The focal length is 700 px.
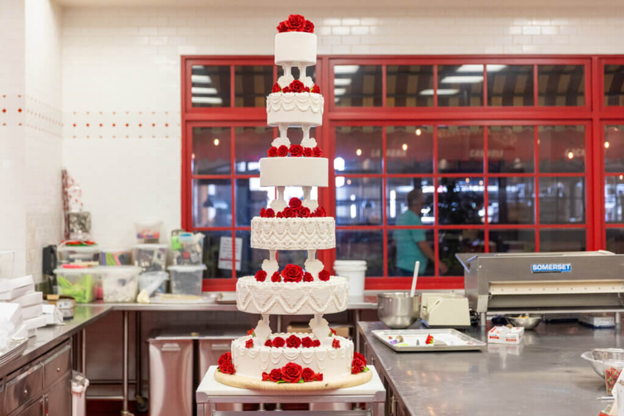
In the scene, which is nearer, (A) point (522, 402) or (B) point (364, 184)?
(A) point (522, 402)

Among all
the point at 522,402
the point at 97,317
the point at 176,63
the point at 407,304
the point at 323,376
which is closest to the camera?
the point at 522,402

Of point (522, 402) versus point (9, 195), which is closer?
point (522, 402)

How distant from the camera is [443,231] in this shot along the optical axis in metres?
5.93

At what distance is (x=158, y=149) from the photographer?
18.8 feet

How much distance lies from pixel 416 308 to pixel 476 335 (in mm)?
365

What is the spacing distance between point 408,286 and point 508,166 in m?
1.32

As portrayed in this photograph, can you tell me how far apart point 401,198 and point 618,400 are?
4153mm

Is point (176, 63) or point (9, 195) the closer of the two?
point (9, 195)

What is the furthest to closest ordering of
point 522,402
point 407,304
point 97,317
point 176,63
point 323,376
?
point 176,63, point 97,317, point 407,304, point 323,376, point 522,402

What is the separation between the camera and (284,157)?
3207 mm

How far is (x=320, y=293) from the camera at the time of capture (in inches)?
121

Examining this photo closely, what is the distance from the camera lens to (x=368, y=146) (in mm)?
5875

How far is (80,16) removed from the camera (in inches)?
226

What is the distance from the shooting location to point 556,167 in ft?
19.4

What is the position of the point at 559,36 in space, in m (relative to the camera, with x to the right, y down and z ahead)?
(2.06, -1.43, 5.83)

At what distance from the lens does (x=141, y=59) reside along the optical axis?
18.8ft

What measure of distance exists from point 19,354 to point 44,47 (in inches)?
109

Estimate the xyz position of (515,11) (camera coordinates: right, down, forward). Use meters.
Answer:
(1.69, -1.64, 5.82)

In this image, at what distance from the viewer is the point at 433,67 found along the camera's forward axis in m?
5.84

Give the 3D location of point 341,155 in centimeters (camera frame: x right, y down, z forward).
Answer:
(25, -45, 589)

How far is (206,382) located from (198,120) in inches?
124

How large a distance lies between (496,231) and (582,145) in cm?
102
